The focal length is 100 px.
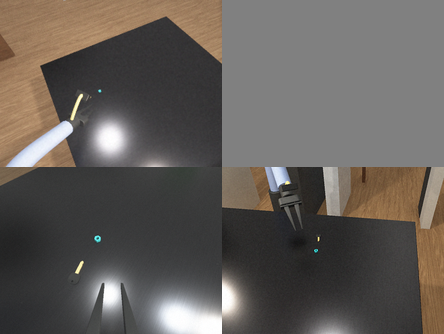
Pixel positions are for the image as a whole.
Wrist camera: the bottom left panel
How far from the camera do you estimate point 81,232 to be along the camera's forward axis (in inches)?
10.21

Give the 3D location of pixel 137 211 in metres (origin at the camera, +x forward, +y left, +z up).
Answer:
(0.297, -0.074, 0.108)

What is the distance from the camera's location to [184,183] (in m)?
0.367

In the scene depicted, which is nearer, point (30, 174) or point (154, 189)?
point (154, 189)

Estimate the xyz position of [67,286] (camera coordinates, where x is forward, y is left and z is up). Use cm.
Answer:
(19.3, 8.1, -6.8)

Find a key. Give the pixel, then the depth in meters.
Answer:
[75,275], 0.200 meters

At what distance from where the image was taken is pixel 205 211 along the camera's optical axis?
0.974ft

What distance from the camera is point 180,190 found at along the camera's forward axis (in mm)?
350

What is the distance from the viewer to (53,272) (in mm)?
208

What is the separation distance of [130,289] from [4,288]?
0.753ft

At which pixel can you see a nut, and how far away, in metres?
[96,237], 0.247 metres

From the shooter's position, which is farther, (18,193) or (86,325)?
(18,193)

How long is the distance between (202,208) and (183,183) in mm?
128

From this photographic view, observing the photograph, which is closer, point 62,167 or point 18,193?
point 18,193

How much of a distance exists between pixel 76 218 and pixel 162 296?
0.884ft

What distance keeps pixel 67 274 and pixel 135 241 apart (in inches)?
6.38

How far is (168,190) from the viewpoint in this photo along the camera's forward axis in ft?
1.138

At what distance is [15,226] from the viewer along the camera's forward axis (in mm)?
270

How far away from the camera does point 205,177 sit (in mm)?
390
